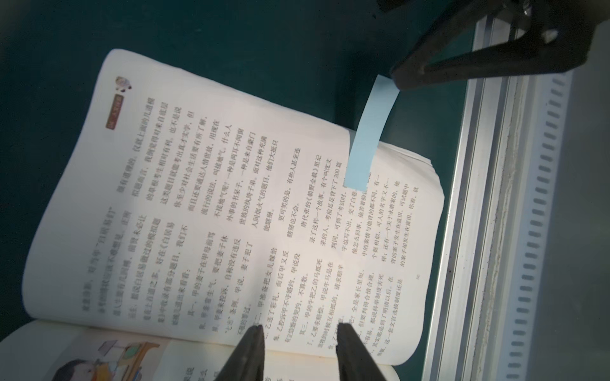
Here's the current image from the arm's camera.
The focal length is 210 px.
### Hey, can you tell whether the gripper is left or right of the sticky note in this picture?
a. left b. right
a.

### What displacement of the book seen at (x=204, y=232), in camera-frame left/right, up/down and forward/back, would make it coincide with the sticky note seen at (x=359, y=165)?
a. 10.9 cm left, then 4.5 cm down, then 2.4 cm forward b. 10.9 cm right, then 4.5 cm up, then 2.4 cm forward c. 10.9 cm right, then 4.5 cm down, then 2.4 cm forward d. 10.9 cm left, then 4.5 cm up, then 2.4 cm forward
b.

